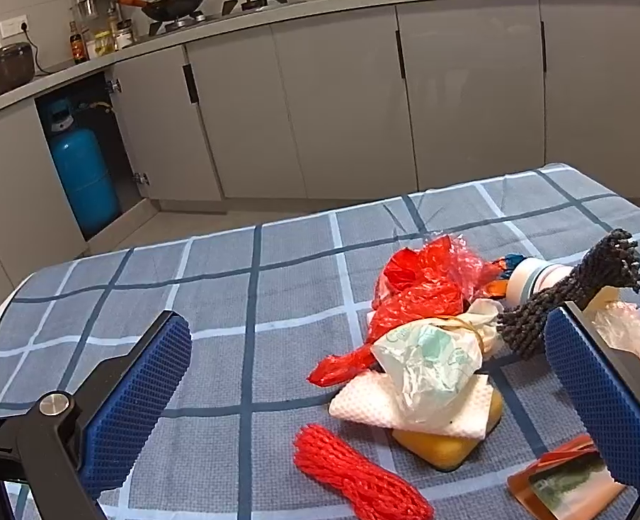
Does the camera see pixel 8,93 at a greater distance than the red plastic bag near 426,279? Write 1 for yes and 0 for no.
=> 1
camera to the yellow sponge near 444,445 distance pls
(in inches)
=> ~10.2 inches
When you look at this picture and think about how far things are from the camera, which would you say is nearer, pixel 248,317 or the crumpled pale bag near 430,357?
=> The crumpled pale bag near 430,357
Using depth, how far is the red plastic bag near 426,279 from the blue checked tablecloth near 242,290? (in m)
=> ~0.236 meters
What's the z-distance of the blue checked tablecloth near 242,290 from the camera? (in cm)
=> ~49.9 centimeters
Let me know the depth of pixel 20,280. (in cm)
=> ~135.1 centimeters
